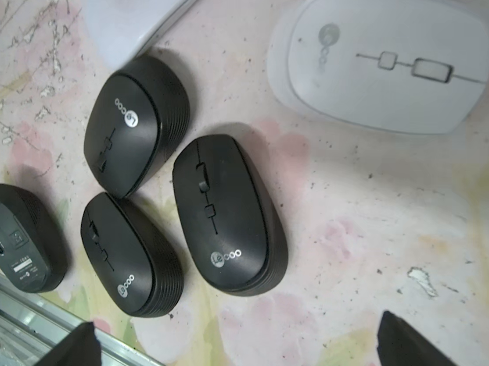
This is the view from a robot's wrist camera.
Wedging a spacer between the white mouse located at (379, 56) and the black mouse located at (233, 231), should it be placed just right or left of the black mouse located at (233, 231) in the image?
Right.
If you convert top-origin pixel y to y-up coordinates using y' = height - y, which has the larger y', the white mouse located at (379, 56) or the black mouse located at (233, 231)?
The white mouse.
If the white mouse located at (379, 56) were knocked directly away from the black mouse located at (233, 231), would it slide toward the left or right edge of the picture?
Right.
